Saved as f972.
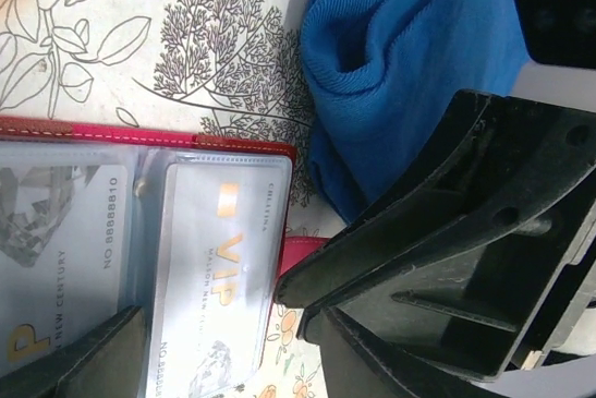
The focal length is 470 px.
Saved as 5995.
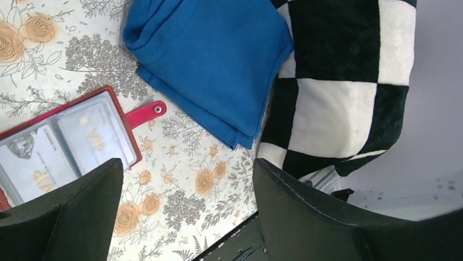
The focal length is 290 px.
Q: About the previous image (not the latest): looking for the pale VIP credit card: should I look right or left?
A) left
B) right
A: A
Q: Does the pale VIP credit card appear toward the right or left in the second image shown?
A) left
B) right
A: A
